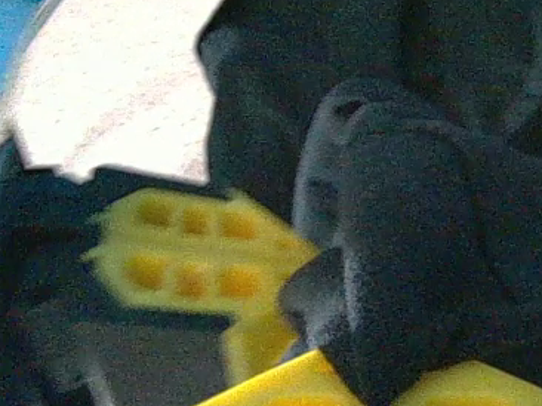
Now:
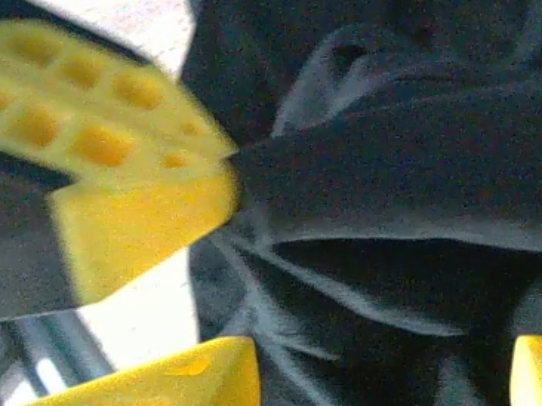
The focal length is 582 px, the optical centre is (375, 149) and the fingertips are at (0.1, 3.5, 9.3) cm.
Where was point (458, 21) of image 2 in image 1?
[464, 64]
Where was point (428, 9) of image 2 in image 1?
[434, 56]
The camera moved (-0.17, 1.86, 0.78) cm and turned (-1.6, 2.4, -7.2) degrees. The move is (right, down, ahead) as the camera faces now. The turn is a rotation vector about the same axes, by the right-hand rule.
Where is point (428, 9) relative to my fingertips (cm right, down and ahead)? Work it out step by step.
Match in image 1: (434, 56)
Lens distortion: small
Corrected for the turn = (434, 56) rotated by (1.6, -2.4, 7.2) degrees = (422, 46)
Disparity in y = 46 - 9 = 37 px
Pixels from centre = 46 - 149 = -103 px
Depth = (focal length · move down - pixels from centre · move ahead) / disparity = (582 · 1.86 - (-103) · 0.78) / 37 = (1082.52 - (-80.34)) / 37 = 1162.86 / 37 = 31.4 cm
Right of the camera = (x - centre x) · depth / focal length = (428 - 375) · 31.4 / 582 = 2.9 cm
Down from the camera = (y - centre y) · depth / focal length = (9 - 149) · 31.4 / 582 = -7.6 cm
Offset = (right, down, depth) - fingertips = (2.9, -7.6, 31.4) - (0.1, 3.5, 9.3) = (2.8, -11.1, 22.1) cm
Would closing now pinch that exact spot? no
